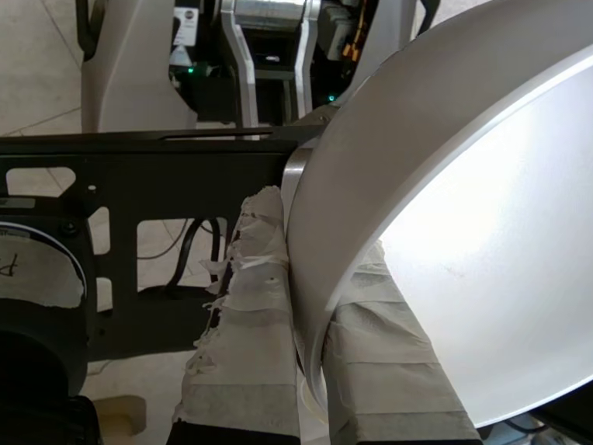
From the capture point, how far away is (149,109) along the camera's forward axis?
0.814 meters

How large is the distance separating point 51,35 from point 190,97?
0.284 m

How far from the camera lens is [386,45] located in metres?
0.869

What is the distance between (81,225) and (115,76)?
0.559 m

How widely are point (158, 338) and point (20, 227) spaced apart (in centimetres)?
12.9

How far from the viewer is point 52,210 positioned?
0.837 ft

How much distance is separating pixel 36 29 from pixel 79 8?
24.7 cm

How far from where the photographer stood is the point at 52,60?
939 mm

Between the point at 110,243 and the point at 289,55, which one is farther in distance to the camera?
the point at 289,55

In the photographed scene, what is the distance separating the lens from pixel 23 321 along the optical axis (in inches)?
7.67

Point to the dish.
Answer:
[535,208]

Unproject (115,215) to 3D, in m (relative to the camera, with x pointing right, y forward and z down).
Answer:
(-0.103, 0.280, -0.004)

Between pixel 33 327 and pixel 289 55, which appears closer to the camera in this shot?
pixel 33 327

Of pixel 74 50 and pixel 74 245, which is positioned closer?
pixel 74 245

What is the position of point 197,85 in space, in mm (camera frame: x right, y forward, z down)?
(-182, 917, -251)

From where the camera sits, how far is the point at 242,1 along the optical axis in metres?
0.775

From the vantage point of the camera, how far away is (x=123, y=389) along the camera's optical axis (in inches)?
72.01

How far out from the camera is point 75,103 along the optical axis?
101.9 centimetres
